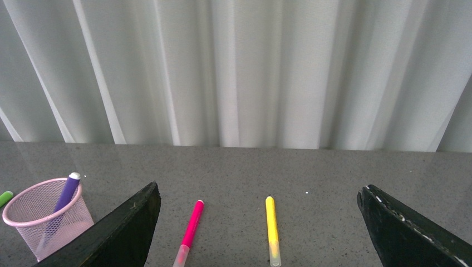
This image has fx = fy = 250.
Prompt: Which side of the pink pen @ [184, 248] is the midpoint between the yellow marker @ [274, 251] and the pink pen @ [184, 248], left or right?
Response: Right

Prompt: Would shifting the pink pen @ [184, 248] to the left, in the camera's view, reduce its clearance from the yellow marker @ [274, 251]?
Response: No

